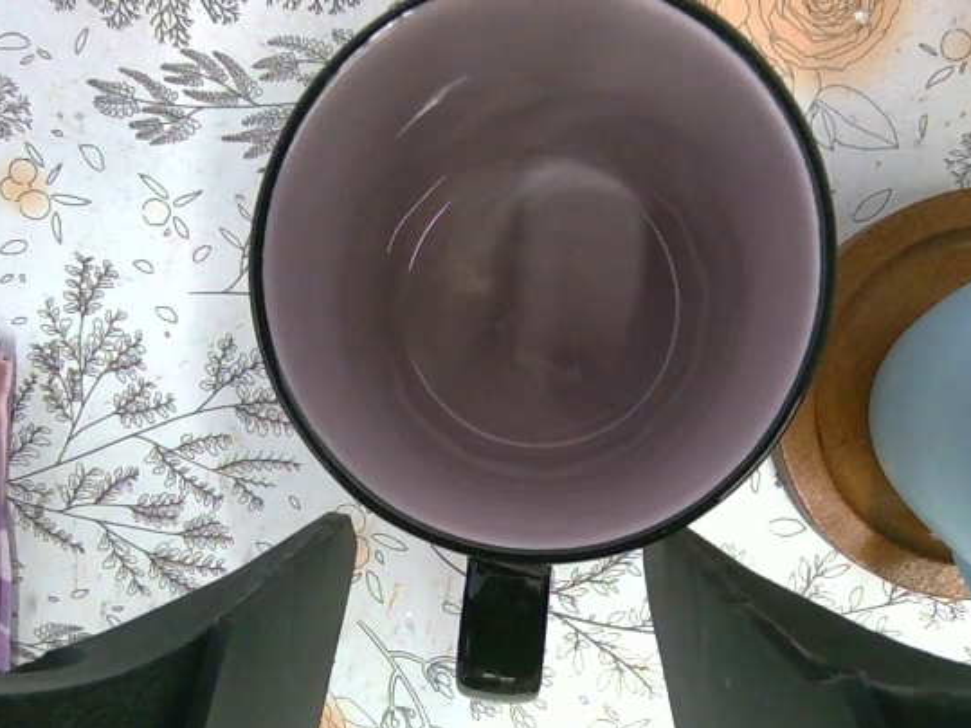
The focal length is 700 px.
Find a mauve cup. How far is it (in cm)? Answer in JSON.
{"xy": [543, 269], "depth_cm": 16.4}
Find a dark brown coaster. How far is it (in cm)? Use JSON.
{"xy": [916, 256], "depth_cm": 18.1}
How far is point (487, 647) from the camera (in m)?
0.12
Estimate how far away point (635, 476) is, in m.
0.13
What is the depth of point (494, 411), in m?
0.17
